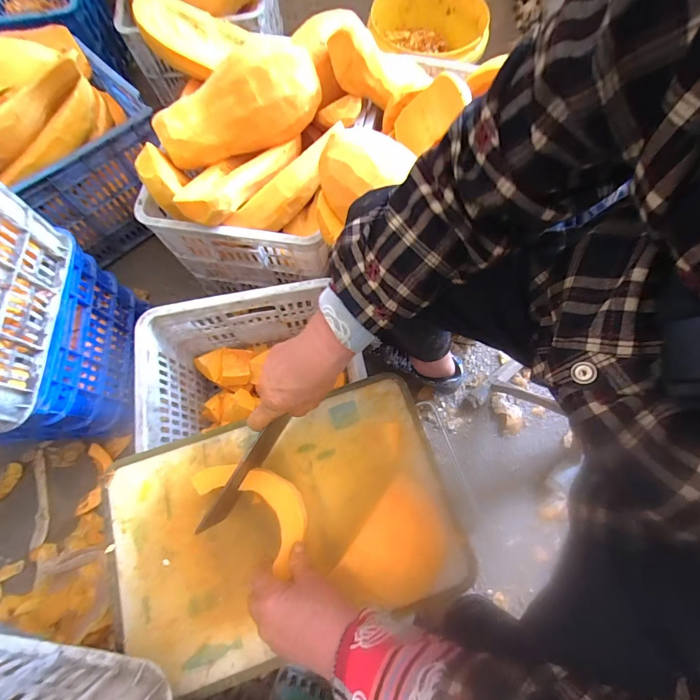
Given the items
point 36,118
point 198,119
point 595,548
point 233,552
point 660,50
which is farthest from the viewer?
point 36,118

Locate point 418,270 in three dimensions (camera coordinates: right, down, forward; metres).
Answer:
(0.064, -0.074, 0.329)

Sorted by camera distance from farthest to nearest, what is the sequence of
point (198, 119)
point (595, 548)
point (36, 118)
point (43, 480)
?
1. point (43, 480)
2. point (36, 118)
3. point (198, 119)
4. point (595, 548)

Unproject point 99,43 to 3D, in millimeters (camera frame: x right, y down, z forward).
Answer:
(-751, -916, 1054)

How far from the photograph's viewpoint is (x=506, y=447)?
76.8 cm

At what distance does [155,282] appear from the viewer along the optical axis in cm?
102.5

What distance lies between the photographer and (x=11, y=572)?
0.732 metres

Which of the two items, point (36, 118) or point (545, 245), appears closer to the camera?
point (545, 245)

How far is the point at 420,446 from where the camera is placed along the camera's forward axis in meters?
0.497

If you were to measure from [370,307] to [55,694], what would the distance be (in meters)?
0.447

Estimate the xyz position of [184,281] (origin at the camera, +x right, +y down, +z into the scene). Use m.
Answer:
(-0.497, -0.205, 1.058)

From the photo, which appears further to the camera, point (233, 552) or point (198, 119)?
point (198, 119)

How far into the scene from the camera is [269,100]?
59.4 centimetres

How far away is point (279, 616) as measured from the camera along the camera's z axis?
0.332 meters

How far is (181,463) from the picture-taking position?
1.626 ft

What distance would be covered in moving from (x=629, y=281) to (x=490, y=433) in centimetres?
60.4

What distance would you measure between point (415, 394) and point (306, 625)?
1.780 feet

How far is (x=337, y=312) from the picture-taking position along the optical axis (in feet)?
1.170

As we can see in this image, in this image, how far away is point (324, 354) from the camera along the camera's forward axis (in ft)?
1.191

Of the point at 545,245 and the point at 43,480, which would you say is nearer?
the point at 545,245

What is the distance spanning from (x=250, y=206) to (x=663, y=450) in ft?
2.068

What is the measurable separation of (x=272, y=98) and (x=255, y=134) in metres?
0.066

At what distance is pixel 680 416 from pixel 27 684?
1.882 ft
